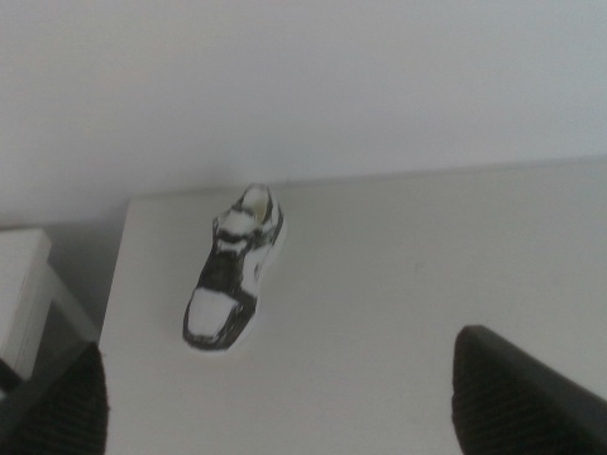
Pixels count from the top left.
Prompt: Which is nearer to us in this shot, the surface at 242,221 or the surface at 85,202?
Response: the surface at 242,221

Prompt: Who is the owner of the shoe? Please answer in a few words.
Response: The photo cannot tell.

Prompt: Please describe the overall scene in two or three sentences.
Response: A single black and white shoe rests on a plain, light grey surface that meets a pale wall at the back. A white object with a straight edge is partly visible at the left, beside a darker gap. Dark, blurred shapes, probably the fingers of a gripper, intrude at the lower left and lower right corners.

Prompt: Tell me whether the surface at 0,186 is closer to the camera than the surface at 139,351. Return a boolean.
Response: false

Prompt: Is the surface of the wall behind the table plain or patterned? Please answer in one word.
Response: Plain

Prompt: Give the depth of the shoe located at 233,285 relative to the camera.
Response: 47.6 cm

